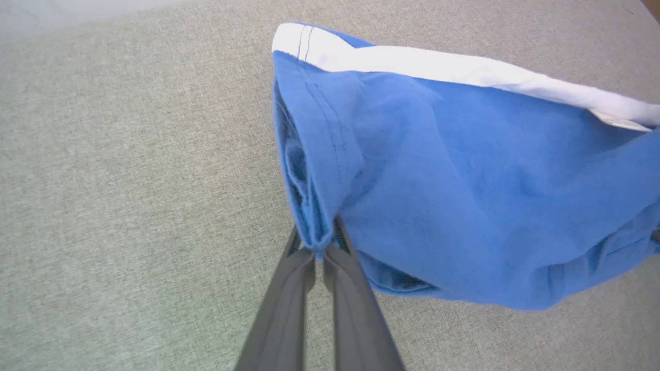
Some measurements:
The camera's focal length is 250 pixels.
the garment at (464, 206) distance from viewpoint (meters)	0.149
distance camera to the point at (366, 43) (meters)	0.184
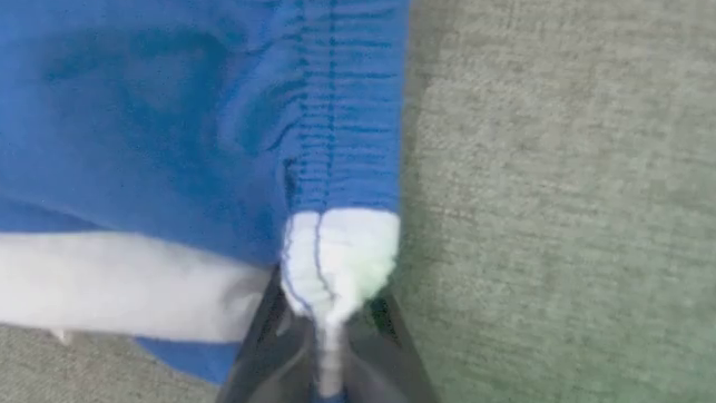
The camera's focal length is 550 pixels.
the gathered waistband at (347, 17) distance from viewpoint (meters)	0.084
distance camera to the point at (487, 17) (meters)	0.088
